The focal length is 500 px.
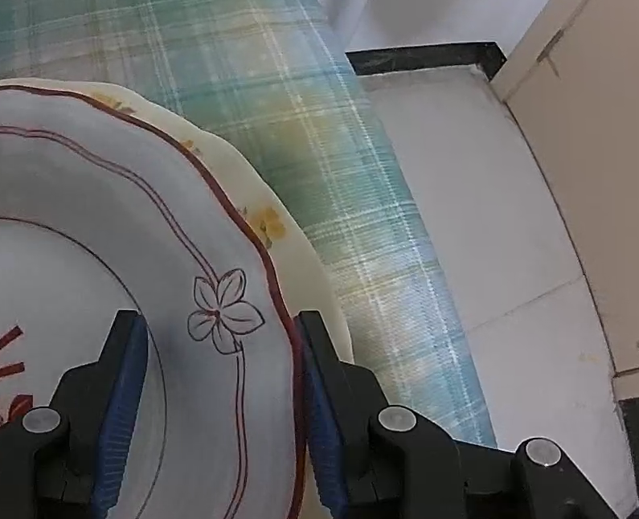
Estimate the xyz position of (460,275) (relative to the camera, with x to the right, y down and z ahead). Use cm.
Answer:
(31.0, 4.0, 105.3)

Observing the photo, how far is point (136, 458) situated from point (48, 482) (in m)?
0.052

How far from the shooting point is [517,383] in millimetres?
1013

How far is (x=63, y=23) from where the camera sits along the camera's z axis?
19.0 cm

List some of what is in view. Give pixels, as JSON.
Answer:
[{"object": "cream plate", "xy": [284, 229]}]

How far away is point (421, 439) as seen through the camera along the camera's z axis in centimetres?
8.2

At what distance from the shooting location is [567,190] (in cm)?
113.1

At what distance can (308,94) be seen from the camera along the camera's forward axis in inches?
8.18

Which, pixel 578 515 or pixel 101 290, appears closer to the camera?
pixel 578 515

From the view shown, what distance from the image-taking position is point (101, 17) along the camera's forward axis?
0.642ft

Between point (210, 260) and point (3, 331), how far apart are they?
0.219ft

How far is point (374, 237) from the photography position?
0.194 metres

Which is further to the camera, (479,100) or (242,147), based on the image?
(479,100)

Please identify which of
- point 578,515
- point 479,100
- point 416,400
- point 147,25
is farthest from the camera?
point 479,100

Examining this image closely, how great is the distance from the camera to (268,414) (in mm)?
100

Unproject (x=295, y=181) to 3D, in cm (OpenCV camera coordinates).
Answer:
(-0.9, -3.1, 19.3)

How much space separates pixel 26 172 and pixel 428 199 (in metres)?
1.024

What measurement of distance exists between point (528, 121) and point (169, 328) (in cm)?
126.9
